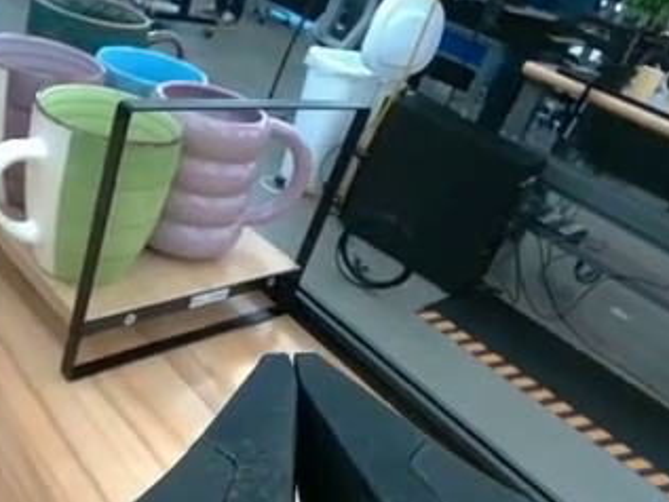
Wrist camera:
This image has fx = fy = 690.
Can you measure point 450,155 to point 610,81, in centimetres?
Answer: 62.3 cm
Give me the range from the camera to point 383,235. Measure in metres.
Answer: 2.684 m
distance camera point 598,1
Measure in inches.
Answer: 110.4 in
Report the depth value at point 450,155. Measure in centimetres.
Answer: 252.8 cm
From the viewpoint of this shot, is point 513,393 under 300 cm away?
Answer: yes
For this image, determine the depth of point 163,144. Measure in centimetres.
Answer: 37.1 cm
